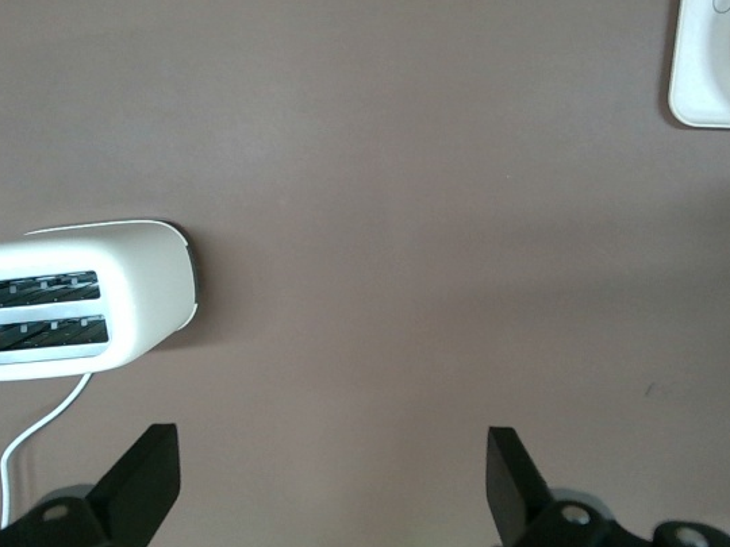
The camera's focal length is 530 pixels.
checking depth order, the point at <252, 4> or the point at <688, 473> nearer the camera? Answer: point at <252, 4>
